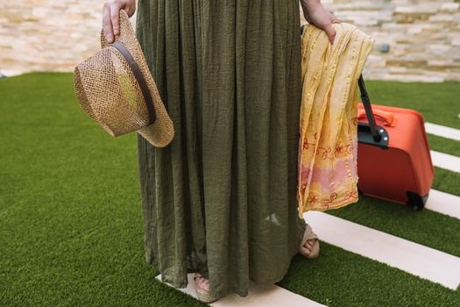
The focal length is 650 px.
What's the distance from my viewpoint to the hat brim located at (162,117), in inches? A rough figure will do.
69 inches
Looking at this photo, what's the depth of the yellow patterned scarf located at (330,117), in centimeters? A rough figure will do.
193 centimeters
